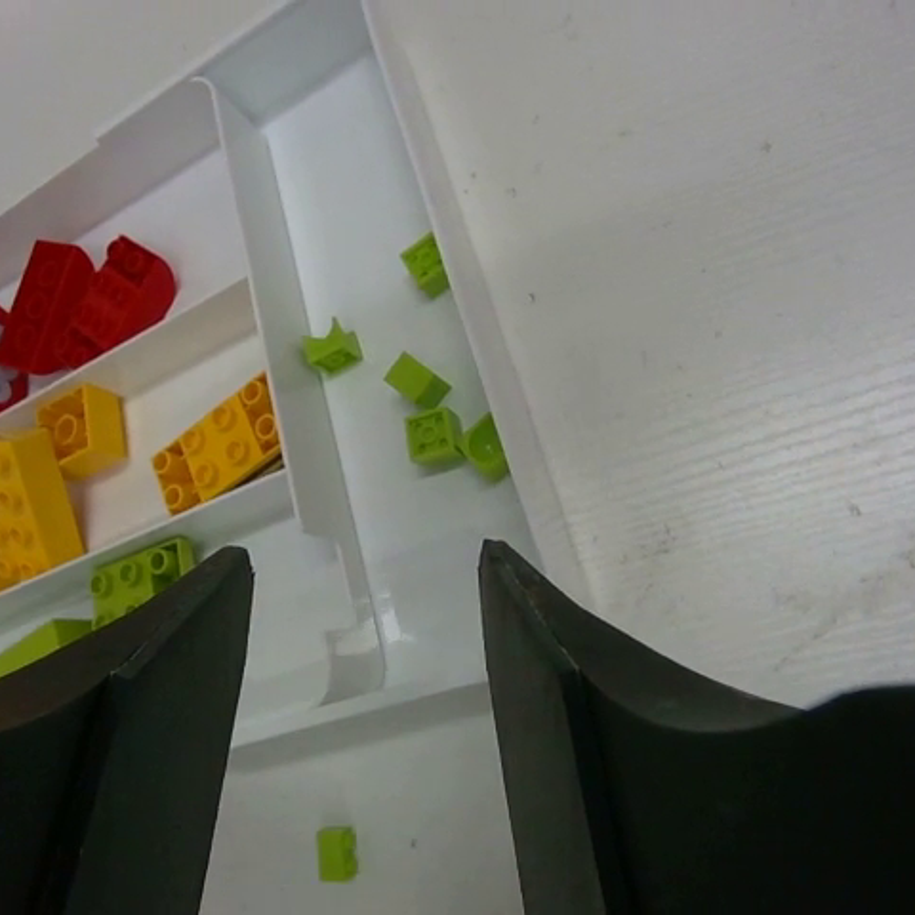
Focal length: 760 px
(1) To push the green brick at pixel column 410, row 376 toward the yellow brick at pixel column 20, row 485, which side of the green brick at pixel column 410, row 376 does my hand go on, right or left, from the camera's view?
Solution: right
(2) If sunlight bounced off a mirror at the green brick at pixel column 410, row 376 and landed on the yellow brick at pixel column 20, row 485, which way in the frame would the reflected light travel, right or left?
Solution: left
